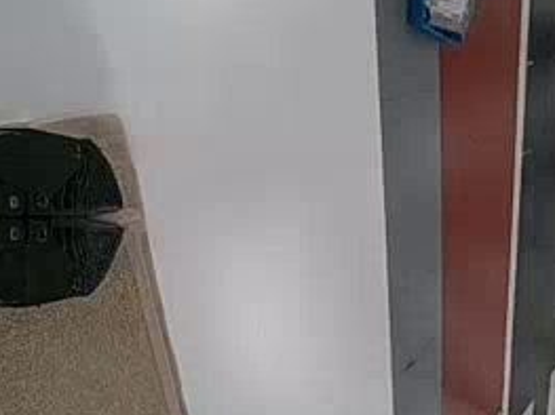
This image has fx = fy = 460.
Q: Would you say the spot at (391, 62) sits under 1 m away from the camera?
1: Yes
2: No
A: 2
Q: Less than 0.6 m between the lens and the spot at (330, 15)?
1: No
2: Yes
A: 2
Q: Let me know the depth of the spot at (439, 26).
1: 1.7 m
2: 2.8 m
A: 1
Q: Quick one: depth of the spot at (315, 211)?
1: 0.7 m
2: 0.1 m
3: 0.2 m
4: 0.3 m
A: 4
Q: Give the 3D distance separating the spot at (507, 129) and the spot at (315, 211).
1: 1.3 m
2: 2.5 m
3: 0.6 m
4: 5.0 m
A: 2
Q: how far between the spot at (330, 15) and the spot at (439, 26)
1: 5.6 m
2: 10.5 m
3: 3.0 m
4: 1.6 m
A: 4
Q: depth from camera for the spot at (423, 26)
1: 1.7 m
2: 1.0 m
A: 1
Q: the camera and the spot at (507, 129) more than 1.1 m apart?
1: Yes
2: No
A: 1
